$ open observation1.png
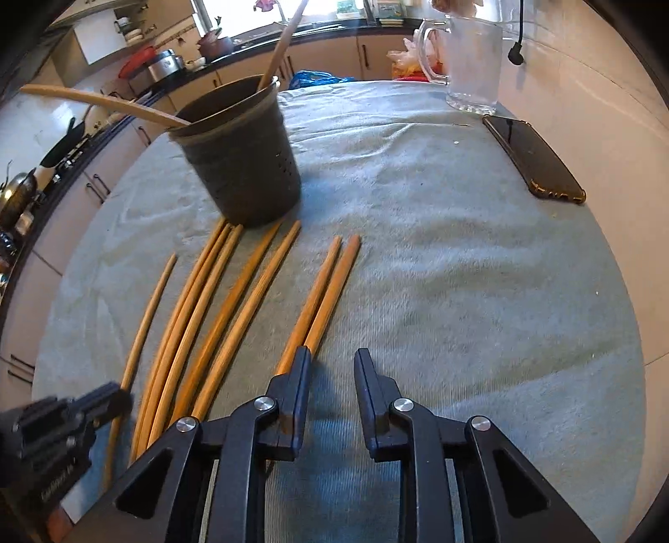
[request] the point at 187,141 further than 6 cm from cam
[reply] yes
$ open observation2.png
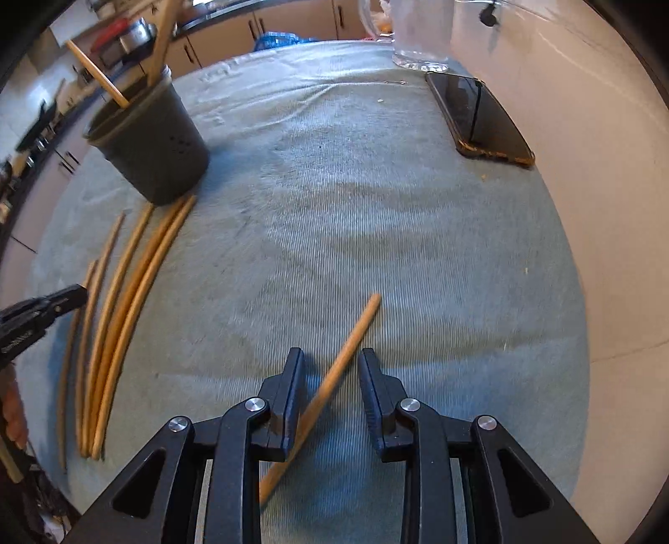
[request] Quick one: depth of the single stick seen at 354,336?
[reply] 13.1 cm
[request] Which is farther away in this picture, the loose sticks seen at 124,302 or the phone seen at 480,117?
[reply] the phone
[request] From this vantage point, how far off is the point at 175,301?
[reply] 15.1 cm
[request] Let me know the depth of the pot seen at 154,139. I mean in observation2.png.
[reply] 12.7 cm
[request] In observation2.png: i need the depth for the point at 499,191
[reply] 15.5 cm
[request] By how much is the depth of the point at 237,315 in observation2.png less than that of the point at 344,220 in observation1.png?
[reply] 4.0 cm
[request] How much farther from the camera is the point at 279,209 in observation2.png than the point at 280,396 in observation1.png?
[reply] 8.0 cm
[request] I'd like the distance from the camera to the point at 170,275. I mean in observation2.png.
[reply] 15.9 cm
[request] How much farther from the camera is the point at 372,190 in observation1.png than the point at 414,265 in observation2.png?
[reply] 5.3 cm
